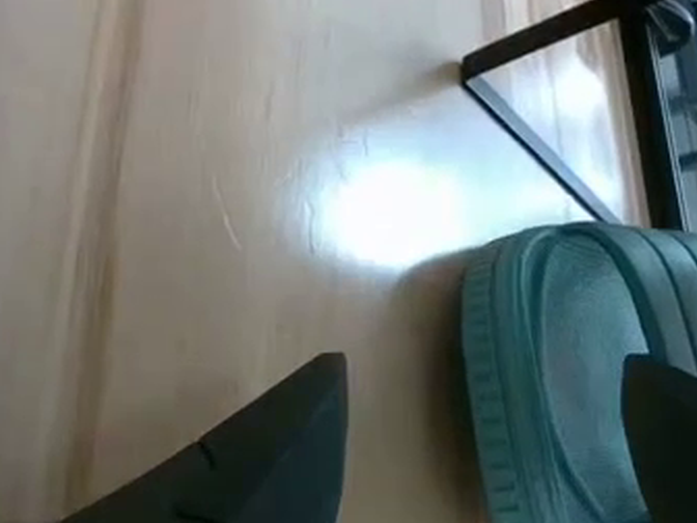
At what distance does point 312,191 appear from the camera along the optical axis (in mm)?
158

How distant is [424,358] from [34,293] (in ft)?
0.327

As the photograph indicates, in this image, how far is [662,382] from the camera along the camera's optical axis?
0.086 metres

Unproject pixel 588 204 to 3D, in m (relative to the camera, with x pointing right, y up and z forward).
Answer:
(0.111, 0.027, 0.304)

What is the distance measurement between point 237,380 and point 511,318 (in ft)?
0.242

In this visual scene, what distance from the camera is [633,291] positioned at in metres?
0.193

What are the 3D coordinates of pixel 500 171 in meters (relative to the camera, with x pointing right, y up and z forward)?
(0.055, 0.033, 0.239)

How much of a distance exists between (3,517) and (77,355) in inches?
0.94

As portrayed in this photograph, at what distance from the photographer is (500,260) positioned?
179 millimetres

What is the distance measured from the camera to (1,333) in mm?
100

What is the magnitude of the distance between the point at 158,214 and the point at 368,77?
0.084 metres

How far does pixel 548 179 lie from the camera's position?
0.900 ft

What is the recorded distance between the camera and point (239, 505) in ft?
0.211

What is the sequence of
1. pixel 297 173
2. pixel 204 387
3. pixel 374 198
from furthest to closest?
pixel 374 198
pixel 297 173
pixel 204 387

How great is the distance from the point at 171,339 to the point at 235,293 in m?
0.017

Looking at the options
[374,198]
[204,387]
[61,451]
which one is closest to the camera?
[61,451]

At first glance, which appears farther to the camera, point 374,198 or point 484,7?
point 484,7

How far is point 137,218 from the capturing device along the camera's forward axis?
0.121 meters

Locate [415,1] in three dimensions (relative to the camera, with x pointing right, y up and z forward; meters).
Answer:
(0.022, 0.085, 0.219)

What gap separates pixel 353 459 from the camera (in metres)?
0.147

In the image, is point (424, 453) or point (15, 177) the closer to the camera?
point (15, 177)

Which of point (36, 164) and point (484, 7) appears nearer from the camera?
point (36, 164)

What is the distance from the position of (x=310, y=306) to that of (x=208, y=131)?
41 mm
